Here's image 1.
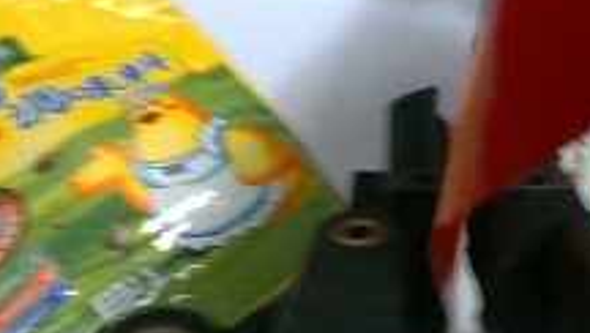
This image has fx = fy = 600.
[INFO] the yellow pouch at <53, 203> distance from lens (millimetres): 206
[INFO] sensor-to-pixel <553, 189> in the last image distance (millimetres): 80
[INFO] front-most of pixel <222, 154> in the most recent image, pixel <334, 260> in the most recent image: pixel <334, 260> in the most recent image
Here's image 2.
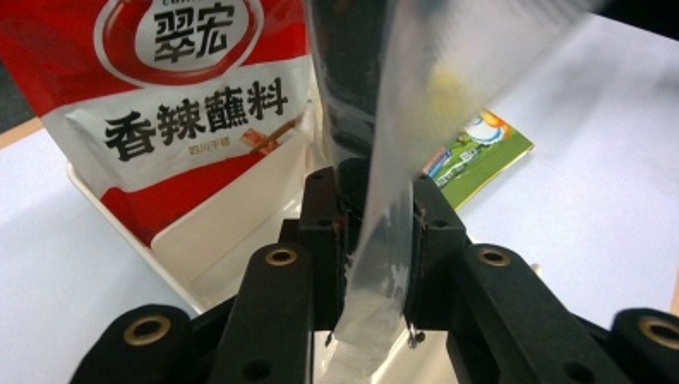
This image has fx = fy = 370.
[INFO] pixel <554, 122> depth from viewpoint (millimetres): 388
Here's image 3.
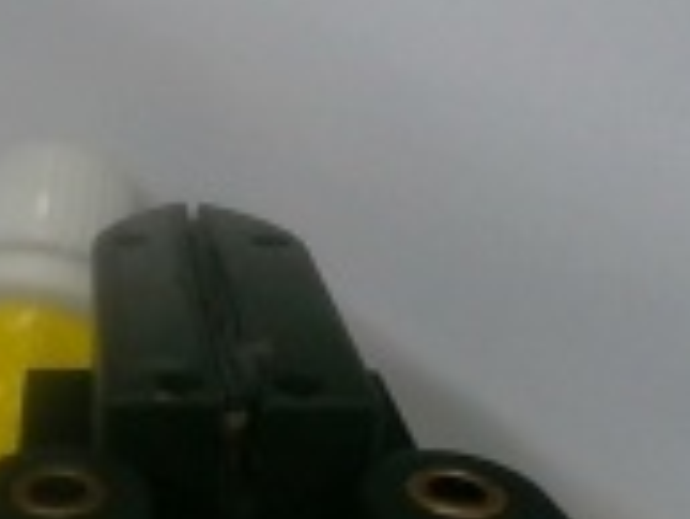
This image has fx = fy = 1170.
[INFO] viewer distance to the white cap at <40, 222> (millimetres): 128
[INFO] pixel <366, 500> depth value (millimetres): 75
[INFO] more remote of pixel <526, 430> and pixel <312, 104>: pixel <312, 104>
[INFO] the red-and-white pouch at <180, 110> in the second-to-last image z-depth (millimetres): 209
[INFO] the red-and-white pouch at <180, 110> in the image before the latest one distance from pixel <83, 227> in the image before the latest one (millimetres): 147
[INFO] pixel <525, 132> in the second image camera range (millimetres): 376
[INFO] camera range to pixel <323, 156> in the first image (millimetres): 242
